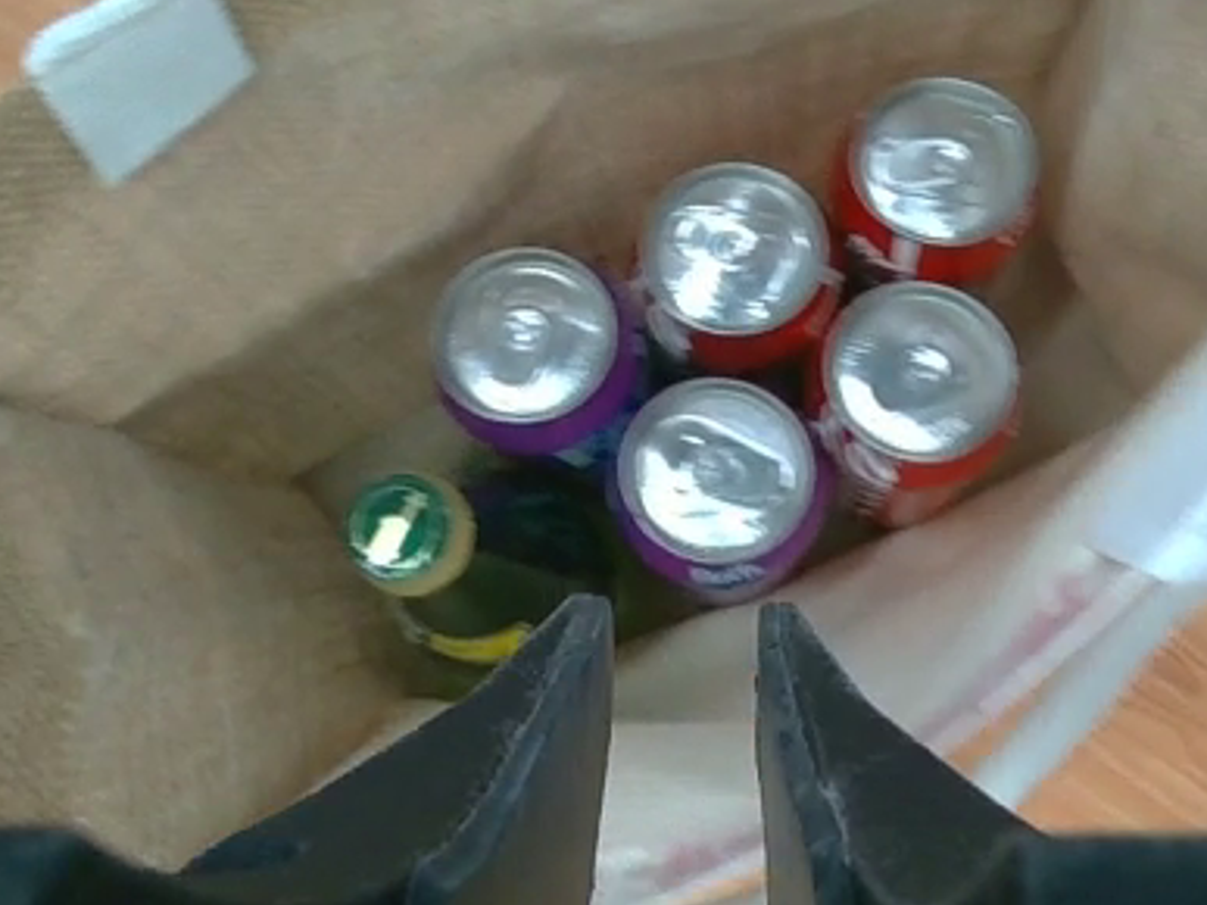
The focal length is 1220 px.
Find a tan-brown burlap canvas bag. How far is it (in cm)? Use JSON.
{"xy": [95, 404], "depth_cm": 28.3}
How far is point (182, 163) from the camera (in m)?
0.260
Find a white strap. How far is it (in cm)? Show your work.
Position in the image: (141, 60)
Edges: (61, 120), (223, 8)
Apparent size = sqrt((223 - 61)**2 + (120 - 8)**2) = 197 px
Actual size ~ 3.8 cm
Distance = focal length * actual size / apparent size = 1220 * 3.8 / 197 = 23.5 cm
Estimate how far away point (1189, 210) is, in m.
0.314
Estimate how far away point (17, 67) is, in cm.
50.4
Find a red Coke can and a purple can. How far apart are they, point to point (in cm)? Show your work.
Red Coke can: at (940, 166), depth ~ 36.4 cm
Purple can: at (718, 479), depth ~ 35.2 cm
Offset in the image plane ~ 11.5 cm
Depth offset = 36.4 - 35.2 = 1.2 cm
Distance = sqrt(offset in the image plane**2 + depth offset**2) = sqrt(11.5**2 + 1.2**2) = 11.6 cm
